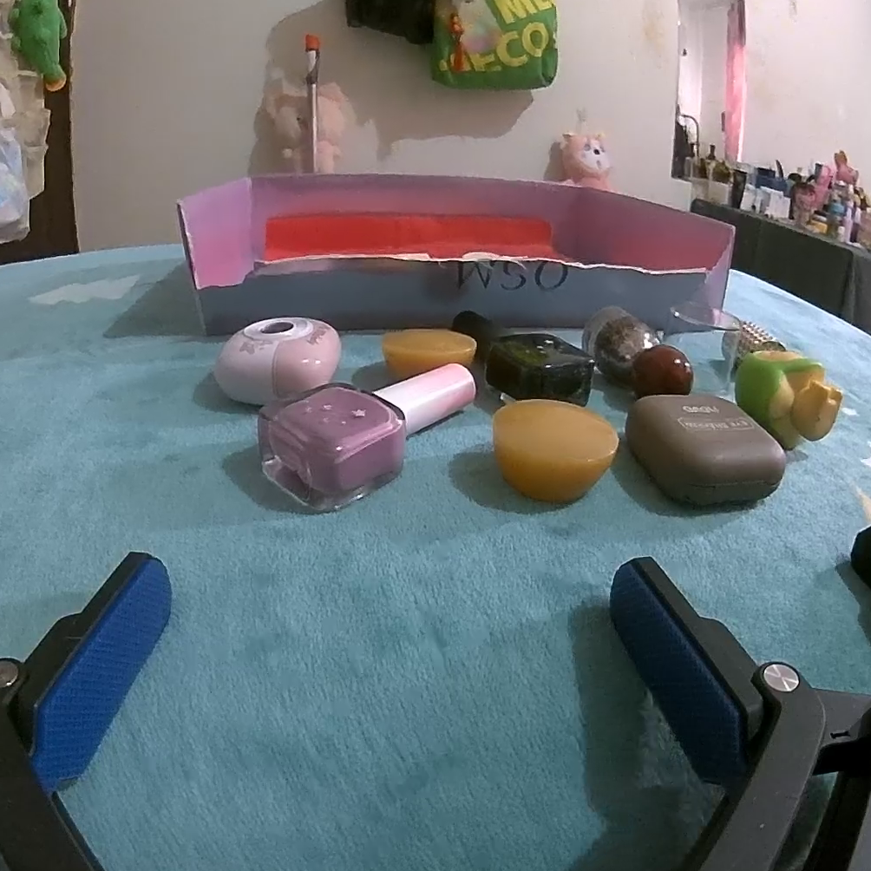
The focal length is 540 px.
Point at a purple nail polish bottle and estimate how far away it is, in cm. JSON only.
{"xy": [331, 443], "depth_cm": 13.7}
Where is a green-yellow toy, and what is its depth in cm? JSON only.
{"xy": [784, 392], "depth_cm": 15.8}
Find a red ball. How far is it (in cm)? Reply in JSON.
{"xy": [659, 369], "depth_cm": 18.9}
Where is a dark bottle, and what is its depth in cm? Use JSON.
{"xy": [524, 365], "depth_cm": 18.6}
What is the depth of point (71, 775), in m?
0.059
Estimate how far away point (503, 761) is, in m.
0.077
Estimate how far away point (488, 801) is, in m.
0.070
